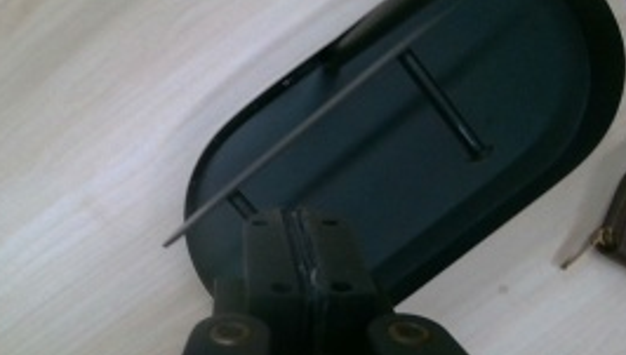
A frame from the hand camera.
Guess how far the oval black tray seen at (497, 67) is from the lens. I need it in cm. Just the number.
36
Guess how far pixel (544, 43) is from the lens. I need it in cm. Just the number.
36
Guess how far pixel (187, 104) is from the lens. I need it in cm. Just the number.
33
